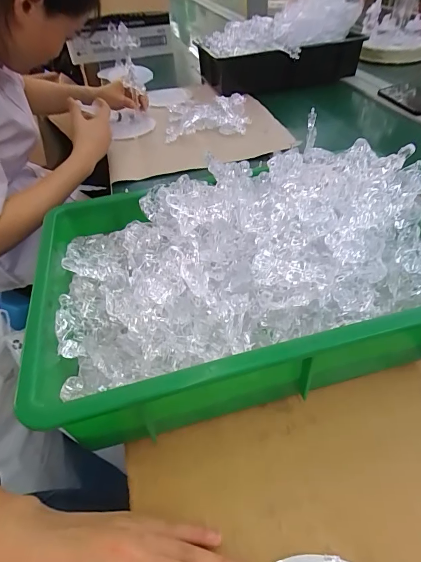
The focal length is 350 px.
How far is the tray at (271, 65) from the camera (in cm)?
98.4
